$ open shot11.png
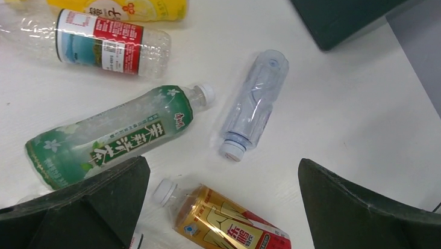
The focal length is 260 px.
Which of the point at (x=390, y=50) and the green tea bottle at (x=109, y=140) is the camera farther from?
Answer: the point at (x=390, y=50)
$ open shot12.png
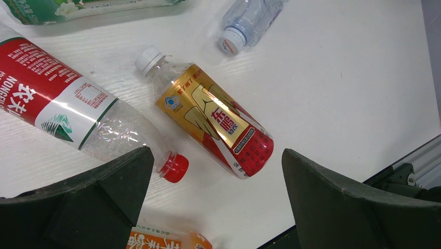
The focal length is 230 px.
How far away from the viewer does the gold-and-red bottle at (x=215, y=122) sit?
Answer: 241 millimeters
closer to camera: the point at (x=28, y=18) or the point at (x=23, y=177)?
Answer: the point at (x=28, y=18)
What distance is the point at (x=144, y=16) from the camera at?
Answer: 272 millimeters
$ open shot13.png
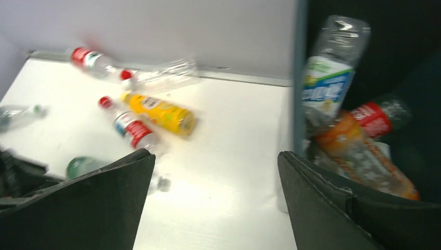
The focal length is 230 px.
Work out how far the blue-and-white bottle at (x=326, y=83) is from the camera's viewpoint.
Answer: 309 millimeters
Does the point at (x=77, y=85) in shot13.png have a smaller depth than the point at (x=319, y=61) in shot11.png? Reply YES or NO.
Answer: NO
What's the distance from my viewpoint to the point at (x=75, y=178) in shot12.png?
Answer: 89 millimeters
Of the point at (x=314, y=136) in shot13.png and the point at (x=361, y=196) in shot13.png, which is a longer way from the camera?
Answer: the point at (x=314, y=136) in shot13.png
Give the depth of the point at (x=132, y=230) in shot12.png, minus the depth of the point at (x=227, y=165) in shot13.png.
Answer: -317 millimeters
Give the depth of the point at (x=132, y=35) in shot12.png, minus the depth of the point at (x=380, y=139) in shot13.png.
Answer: -193 millimeters
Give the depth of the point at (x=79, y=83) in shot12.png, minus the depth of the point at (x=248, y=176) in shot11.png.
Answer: -194 millimeters
